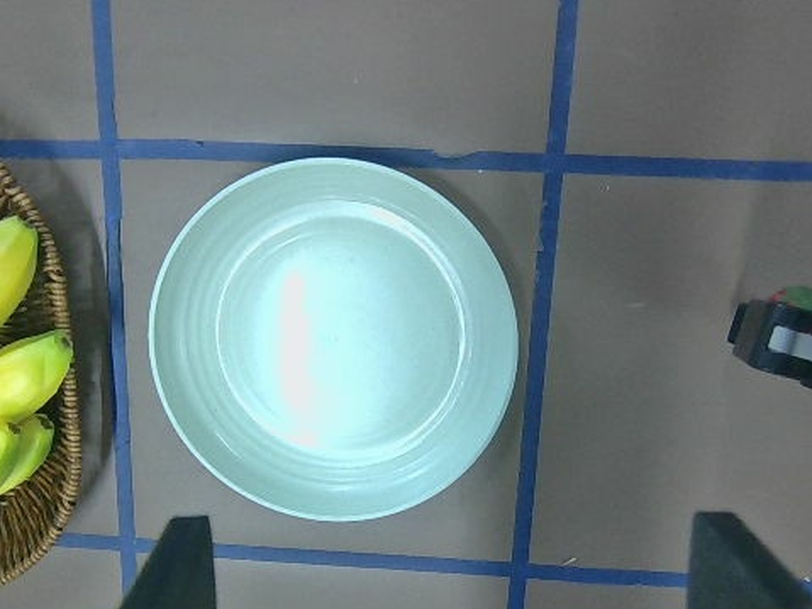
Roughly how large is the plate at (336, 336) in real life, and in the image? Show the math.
Actual size ≈ 19.6 cm
Opposite edges: (150, 339), (517, 339)
Size in pixels = 517 - 150 = 367 px
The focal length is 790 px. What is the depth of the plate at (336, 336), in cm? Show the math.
Distance from the camera = focal length × actual size / size in pixels = 790 × 19.6 / 367 = 42.2 cm
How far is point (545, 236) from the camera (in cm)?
42.4
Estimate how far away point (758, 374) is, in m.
0.434
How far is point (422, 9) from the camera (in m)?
0.401
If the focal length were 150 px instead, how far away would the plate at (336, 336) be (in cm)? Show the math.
Distance from the camera = focal length × actual size / size in pixels = 150 × 19.6 / 367 = 8.0 cm
